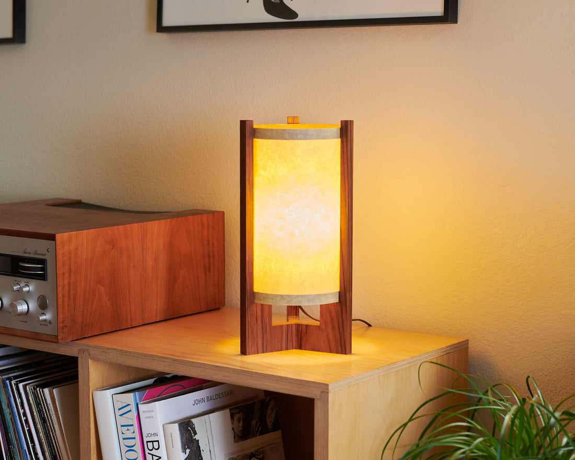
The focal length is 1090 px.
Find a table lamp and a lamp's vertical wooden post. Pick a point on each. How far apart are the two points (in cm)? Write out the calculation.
Table lamp: at (297, 236), depth ≈ 164.6 cm
Lamp's vertical wooden post: at (246, 235), depth ≈ 166.8 cm
Gap across the image ≈ 7.7 cm
Depth gap = 166.8 − 164.6 = 2.2 cm
Distance = √(gap across the image² + depth gap²) = √(7.7² + 2.2²) = 8.0 cm
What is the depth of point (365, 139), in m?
1.896
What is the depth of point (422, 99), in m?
1.840
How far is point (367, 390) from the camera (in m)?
1.586
